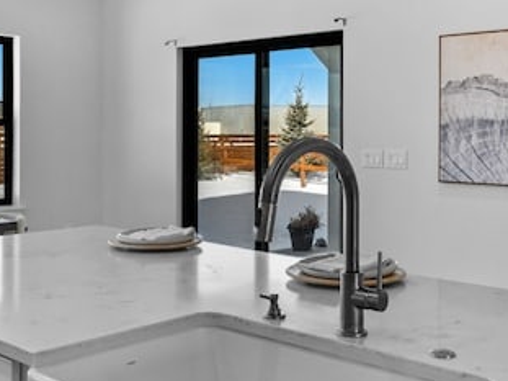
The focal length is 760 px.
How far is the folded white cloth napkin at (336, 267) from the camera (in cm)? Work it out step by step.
Edge pixels: (293, 266), (397, 265)
Real span ≈ 24.7 cm
Apparent span = √((397 − 293)² + (266 − 265)²) = 104 px
Depth = focal length × real span ÷ apparent span = 760 × 24.7 ÷ 104 = 180.5 cm
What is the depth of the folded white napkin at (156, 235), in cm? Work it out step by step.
Edge pixels: (115, 238), (196, 233)
Real span ≈ 25.2 cm
Apparent span = √((196 − 115)² + (238 − 233)²) = 81 px
Depth = focal length × real span ÷ apparent span = 760 × 25.2 ÷ 81 = 236.4 cm
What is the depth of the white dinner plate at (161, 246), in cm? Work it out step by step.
Edge pixels: (110, 246), (198, 245)
Real span ≈ 26.7 cm
Apparent span = √((198 − 110)² + (246 − 245)²) = 88 px
Depth = focal length × real span ÷ apparent span = 760 × 26.7 ÷ 88 = 230.6 cm
